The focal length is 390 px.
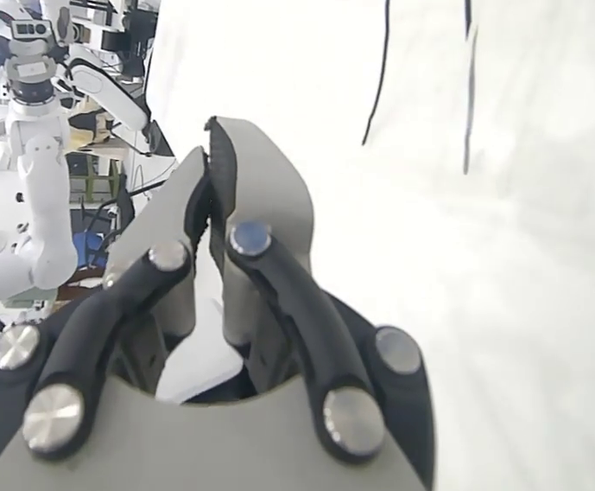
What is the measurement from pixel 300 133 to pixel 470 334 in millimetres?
189

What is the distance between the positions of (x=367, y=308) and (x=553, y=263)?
0.117 metres

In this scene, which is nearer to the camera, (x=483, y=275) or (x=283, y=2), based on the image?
(x=483, y=275)

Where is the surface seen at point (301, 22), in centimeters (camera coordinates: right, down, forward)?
(0.5, -19.0, 29.7)

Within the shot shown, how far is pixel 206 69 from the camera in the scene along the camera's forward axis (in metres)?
0.505

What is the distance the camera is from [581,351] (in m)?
0.171

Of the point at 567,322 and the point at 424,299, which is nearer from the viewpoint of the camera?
the point at 567,322

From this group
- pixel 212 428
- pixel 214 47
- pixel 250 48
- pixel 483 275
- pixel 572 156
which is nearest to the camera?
pixel 212 428

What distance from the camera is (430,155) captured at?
0.698 ft

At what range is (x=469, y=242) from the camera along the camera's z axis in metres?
0.202

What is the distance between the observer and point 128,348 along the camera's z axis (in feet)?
0.251

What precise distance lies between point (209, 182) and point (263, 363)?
0.050 m

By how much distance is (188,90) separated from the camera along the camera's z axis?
1.917ft

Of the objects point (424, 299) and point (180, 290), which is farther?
point (424, 299)

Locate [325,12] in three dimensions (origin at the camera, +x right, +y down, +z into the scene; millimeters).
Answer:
(24, -179, 269)

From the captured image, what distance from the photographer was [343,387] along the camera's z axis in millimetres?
69

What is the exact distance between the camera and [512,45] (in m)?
0.167

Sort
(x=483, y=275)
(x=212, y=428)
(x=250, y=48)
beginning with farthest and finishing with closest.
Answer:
(x=250, y=48) > (x=483, y=275) > (x=212, y=428)

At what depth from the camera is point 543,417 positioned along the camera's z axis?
0.188m

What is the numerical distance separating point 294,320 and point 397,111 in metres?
0.186

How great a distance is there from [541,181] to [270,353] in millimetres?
141

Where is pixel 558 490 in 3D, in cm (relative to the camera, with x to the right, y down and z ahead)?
(9.4, 8.5, 18.8)

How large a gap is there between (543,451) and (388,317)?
0.084 metres
